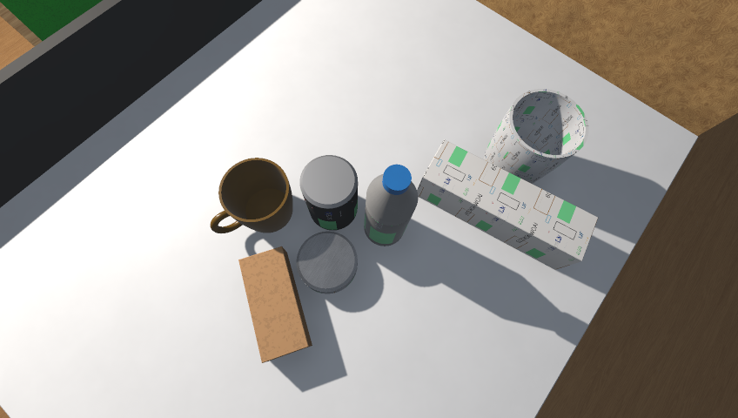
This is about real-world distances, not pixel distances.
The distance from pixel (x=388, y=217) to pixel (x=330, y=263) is 128 mm.
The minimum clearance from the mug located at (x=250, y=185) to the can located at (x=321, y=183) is 17 mm.
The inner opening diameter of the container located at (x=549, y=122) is 98 mm.
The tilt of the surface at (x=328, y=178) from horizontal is 0 degrees.
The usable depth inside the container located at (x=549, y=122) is 118 mm.
